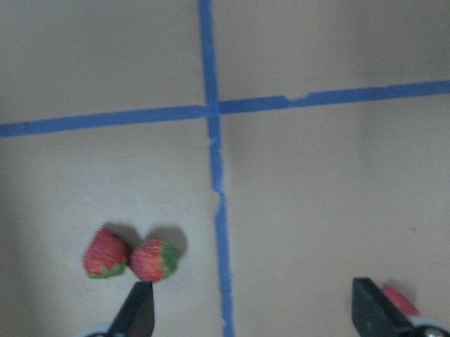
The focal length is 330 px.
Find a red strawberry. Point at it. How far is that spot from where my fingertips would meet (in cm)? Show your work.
Where the fingertips would meet: pixel (250, 286), depth: about 16.0 cm
Red strawberry: pixel (105, 259), depth: about 22.7 cm
Forward = object depth - fingertip depth = 22.7 - 16.0 = 6.7 cm
Right of the fingertips: about -9.6 cm
Down from the fingertips: about 0.5 cm
Straight-line distance = sqrt(forward^2 + right^2 + down^2) = sqrt(6.7^2 + (-9.6)^2 + 0.5^2) = 11.7 cm
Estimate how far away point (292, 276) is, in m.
0.261
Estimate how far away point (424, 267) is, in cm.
26.2
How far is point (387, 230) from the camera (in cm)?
25.6
